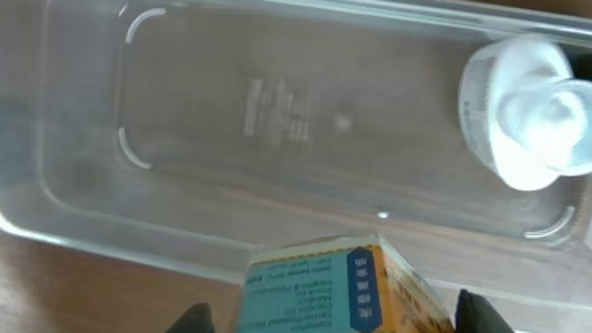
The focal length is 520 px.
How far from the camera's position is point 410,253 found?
12.81 inches

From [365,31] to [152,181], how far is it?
0.17 metres

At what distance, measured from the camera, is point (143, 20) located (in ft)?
1.06

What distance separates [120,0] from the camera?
0.32 m

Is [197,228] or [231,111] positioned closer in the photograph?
[231,111]

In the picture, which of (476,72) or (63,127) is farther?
(63,127)

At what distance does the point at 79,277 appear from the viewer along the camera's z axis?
37.2 cm

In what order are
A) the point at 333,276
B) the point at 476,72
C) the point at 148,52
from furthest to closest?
the point at 148,52
the point at 476,72
the point at 333,276

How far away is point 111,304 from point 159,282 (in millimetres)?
42

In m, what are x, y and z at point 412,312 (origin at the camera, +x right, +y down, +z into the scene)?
(0.018, 0.022, 0.081)

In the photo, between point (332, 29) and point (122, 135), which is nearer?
point (332, 29)

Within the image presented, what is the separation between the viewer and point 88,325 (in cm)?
37.9

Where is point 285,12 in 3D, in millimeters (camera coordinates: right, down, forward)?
(-6, -93, 307)

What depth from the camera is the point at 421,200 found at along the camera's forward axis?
0.32 metres

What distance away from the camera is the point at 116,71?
334 millimetres

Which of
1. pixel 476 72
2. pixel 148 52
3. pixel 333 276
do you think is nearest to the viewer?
pixel 333 276

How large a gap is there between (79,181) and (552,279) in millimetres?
310

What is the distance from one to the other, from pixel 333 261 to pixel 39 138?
0.24 meters

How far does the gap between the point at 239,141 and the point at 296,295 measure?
0.829 ft

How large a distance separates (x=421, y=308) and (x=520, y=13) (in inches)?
6.08

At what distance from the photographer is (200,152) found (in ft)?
1.10

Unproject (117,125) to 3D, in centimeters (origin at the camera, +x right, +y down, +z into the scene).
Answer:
(-11.6, -2.7, 34.1)

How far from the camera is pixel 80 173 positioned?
0.35 meters
